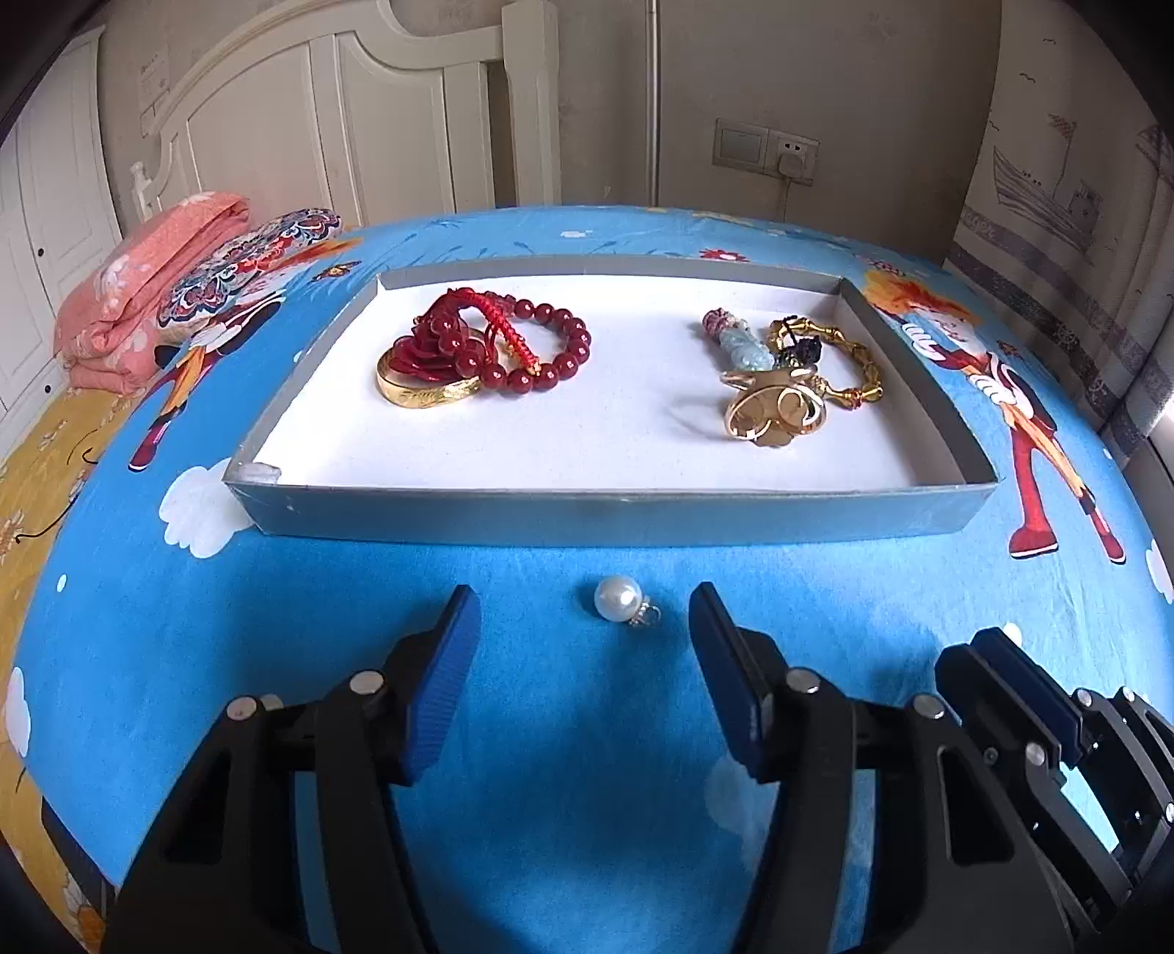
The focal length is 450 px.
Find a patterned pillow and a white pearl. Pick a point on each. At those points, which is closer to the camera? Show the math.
Patterned pillow: pixel (254, 253), depth ≈ 47.6 cm
White pearl: pixel (617, 594), depth ≈ 12.4 cm
Comparison: 12.4 < 47.6
Closer: white pearl
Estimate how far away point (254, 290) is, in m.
0.315
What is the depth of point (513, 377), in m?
0.183
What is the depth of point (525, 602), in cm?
13.4
